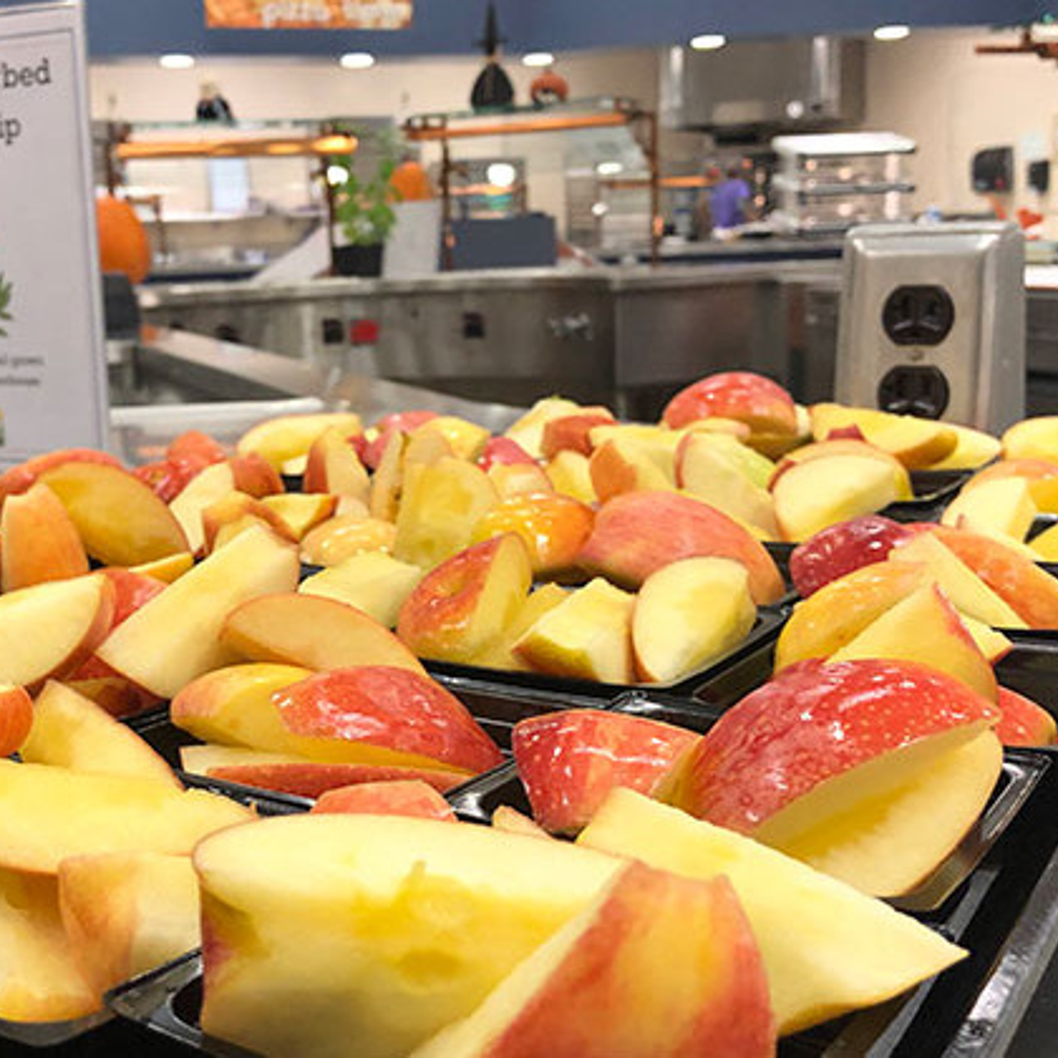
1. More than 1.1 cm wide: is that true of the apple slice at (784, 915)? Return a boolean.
true
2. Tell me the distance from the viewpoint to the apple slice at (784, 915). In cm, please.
40.2 cm
